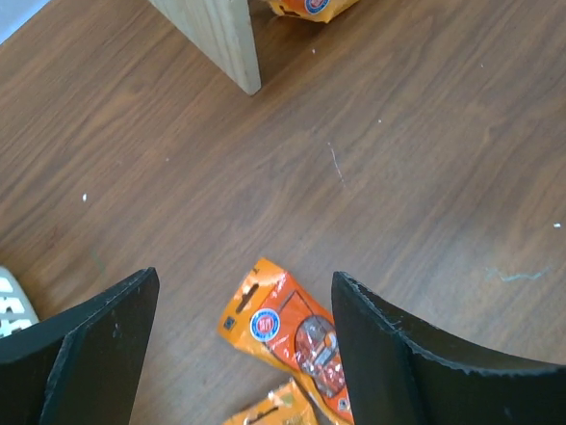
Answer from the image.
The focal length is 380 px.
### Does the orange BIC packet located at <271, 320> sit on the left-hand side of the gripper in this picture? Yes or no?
No.

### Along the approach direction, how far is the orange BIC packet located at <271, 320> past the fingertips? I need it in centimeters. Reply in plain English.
5.8 centimeters or so.

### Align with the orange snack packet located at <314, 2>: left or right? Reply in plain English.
Right, I think.

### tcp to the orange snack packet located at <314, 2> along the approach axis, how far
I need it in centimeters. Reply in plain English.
The orange snack packet located at <314, 2>: 30.5 centimeters.

